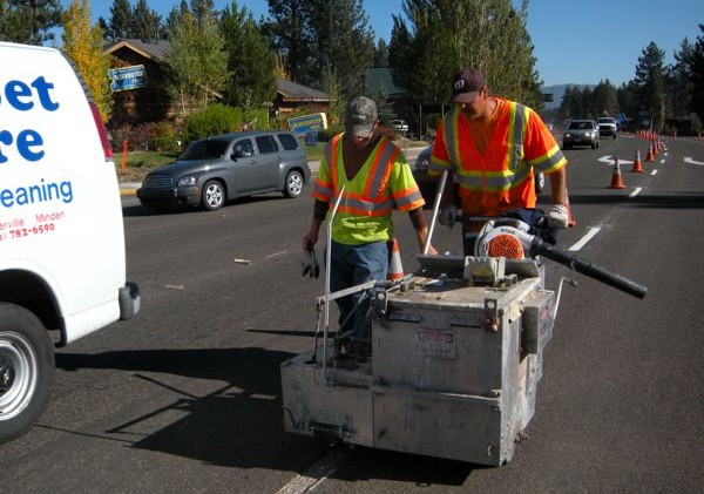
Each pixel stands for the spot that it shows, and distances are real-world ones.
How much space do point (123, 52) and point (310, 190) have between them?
77.7 feet

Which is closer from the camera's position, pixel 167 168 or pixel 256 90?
pixel 167 168

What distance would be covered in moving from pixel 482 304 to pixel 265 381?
2.34 m

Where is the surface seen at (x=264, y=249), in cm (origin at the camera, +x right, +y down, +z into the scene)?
(-127, 3, 1131)

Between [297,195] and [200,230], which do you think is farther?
[297,195]

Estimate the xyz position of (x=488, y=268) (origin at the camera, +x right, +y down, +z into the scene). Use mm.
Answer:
(687, 106, 3910)

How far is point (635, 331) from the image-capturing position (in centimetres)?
675

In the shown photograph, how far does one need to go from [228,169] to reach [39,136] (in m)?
12.9

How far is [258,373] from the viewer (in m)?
5.66

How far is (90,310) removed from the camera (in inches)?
197

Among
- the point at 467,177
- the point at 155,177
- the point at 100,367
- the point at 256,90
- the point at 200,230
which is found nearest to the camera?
the point at 467,177

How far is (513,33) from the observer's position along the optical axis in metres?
52.3

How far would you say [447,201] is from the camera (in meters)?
4.96

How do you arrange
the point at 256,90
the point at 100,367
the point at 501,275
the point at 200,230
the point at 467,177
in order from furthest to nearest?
the point at 256,90 > the point at 200,230 > the point at 100,367 > the point at 467,177 > the point at 501,275

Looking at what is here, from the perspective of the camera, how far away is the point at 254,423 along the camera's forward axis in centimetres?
472

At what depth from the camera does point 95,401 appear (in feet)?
16.9

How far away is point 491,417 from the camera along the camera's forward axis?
144 inches

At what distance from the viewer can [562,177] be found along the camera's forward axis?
4.61m

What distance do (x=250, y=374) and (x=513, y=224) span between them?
230 centimetres

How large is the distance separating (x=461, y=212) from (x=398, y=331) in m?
1.51

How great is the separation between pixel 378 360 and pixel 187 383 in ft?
7.01

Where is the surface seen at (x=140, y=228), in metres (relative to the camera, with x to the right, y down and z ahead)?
(-3.90, -0.35, 14.32)

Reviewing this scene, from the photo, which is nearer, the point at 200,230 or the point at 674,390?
the point at 674,390
